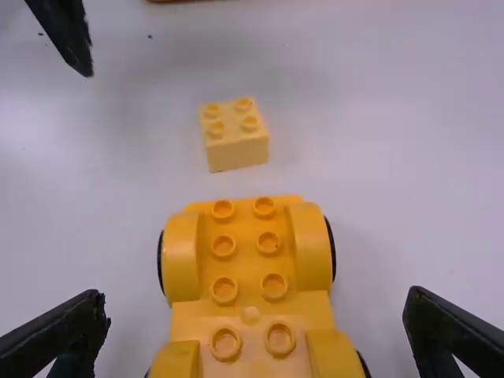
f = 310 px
<question>Alignment to the yellow block seen at (x=247, y=268), two components please: lateral and vertical. Give it in m. Tell me briefly.</question>
<answer>Approximately 0.003 m to the left and 0.002 m up.</answer>
